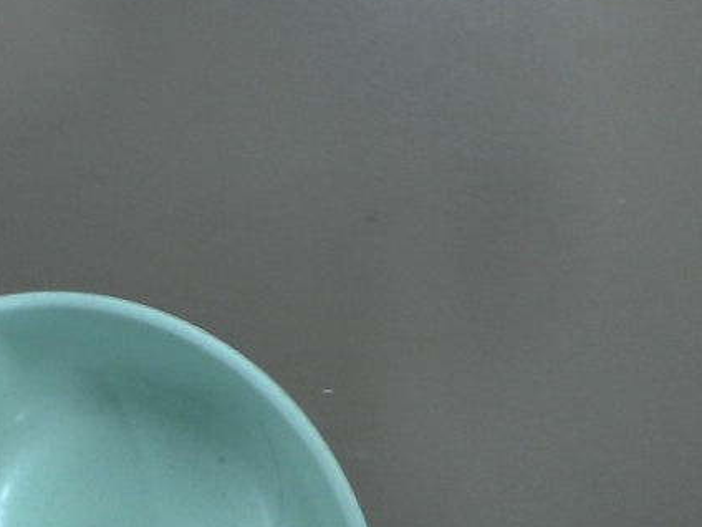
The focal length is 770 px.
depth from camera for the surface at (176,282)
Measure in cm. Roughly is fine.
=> Approximately 32 centimetres.
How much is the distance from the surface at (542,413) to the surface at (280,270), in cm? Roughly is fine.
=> Looks like 12 centimetres.
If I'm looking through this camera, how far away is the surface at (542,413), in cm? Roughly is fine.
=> That's 31 centimetres.
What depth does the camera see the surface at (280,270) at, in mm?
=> Estimated at 317 millimetres.
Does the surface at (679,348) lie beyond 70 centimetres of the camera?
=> nope
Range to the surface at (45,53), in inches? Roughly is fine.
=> Roughly 13 inches from the viewpoint.
